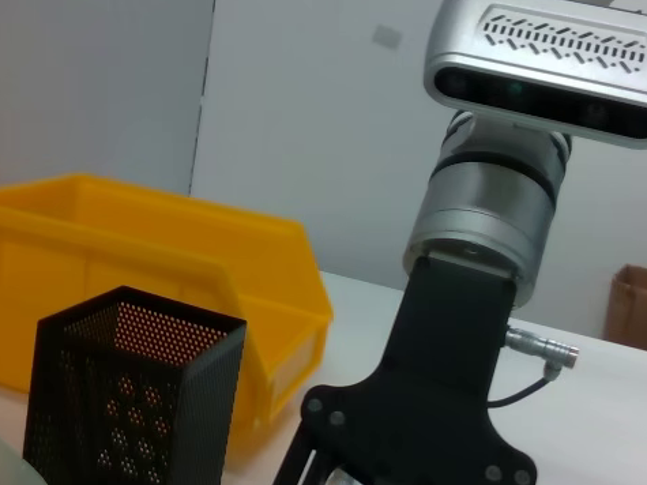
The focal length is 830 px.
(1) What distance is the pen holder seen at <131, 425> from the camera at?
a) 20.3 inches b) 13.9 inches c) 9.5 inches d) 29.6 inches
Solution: b) 13.9 inches
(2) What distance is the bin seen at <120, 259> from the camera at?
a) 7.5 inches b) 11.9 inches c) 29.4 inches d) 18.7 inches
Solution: d) 18.7 inches
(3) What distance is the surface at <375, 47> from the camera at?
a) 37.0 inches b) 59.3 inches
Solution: a) 37.0 inches
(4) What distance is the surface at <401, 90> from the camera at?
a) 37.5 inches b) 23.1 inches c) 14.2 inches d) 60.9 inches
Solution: a) 37.5 inches
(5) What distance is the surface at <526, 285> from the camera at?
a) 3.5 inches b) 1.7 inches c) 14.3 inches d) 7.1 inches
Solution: c) 14.3 inches
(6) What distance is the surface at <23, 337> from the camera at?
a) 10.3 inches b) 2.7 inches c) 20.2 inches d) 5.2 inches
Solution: c) 20.2 inches
